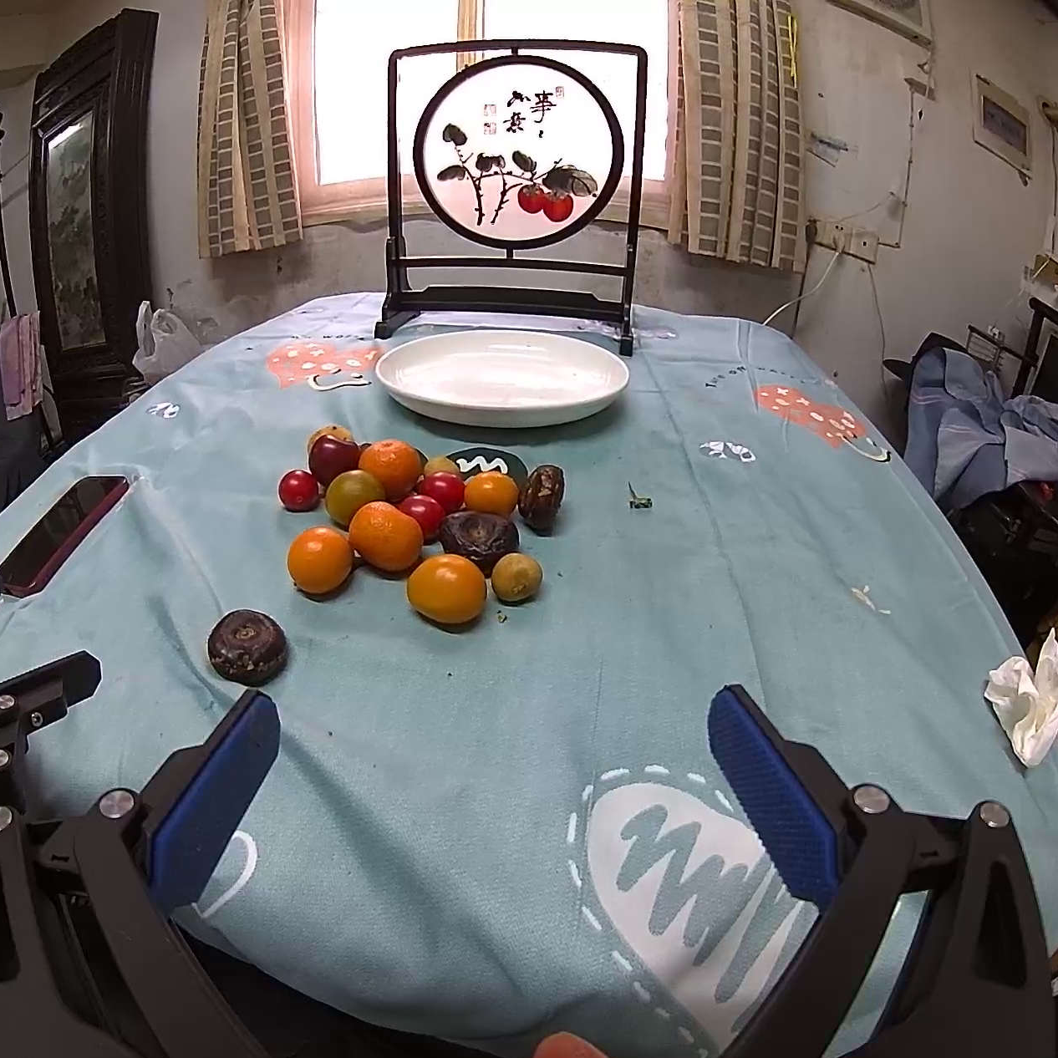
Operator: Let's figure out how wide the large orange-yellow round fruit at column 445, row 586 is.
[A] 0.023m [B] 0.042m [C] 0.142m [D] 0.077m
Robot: B
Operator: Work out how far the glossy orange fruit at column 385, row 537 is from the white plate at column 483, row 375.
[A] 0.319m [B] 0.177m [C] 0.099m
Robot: A
